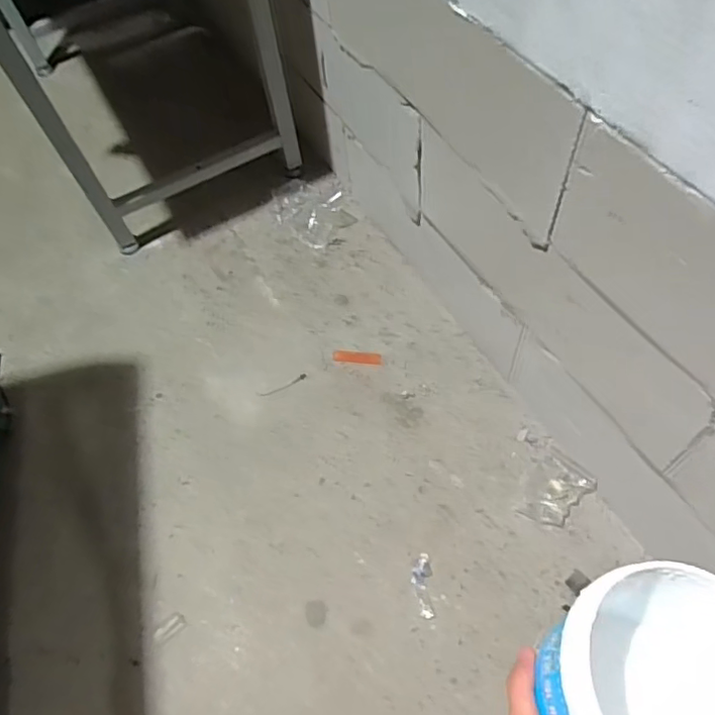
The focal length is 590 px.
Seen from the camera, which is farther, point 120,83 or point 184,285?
point 120,83

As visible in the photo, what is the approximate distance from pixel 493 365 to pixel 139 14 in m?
1.47

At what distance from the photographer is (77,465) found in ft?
3.51

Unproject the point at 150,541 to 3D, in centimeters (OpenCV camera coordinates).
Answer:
(-33.6, 29.9, 95.7)

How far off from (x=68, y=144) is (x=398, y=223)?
633 mm

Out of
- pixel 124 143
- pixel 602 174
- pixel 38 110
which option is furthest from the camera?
pixel 124 143

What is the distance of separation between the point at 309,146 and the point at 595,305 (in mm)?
822

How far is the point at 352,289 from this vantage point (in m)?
1.22

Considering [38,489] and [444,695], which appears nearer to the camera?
[444,695]

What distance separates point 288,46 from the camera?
3.964 feet

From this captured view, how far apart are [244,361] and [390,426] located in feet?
1.02

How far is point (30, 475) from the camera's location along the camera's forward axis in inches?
40.50

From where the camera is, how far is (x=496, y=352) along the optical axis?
1.07m

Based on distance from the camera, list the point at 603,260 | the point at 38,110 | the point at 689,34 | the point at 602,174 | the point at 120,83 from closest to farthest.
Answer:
1. the point at 689,34
2. the point at 602,174
3. the point at 603,260
4. the point at 38,110
5. the point at 120,83

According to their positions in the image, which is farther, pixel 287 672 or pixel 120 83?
pixel 120 83

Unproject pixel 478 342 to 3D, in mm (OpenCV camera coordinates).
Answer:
(226, -27, 1103)

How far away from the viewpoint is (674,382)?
68.4 centimetres

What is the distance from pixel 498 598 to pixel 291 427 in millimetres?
440

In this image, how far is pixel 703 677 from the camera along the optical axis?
372 millimetres

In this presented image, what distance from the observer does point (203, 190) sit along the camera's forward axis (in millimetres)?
1295

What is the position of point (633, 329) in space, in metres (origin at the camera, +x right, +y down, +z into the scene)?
(0.332, -0.033, 0.708)

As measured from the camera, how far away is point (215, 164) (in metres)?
1.28

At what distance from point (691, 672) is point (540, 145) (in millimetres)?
548
